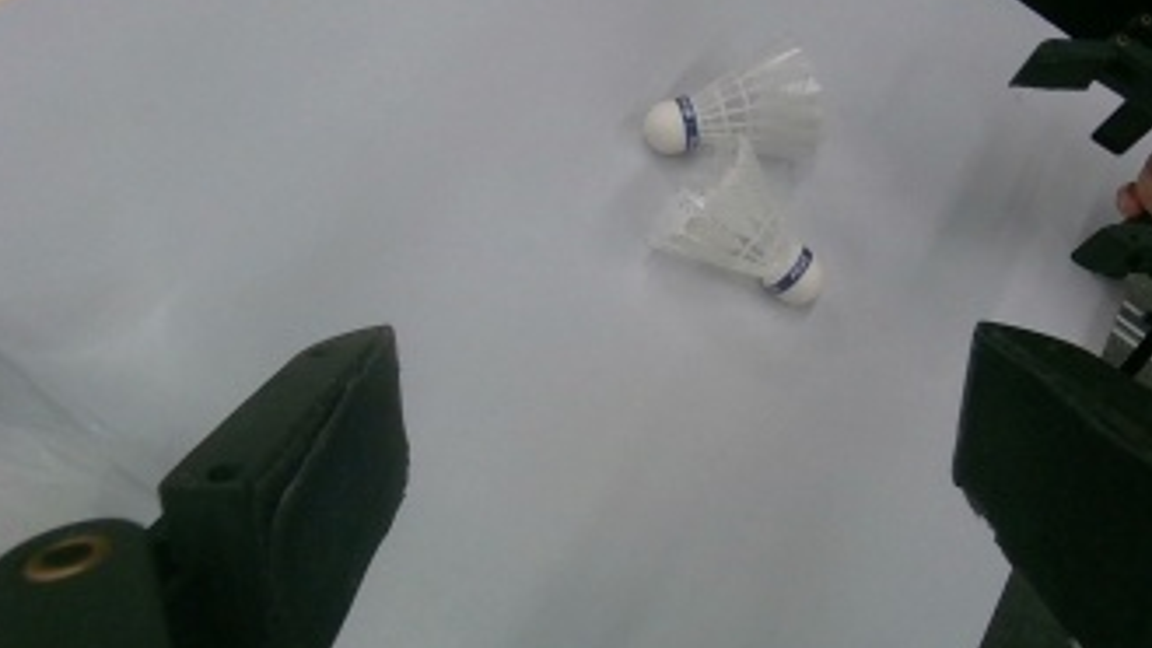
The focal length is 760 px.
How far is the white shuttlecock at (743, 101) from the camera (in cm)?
35.6
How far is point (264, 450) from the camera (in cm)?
6.8
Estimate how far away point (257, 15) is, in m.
0.352
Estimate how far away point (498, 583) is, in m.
0.282
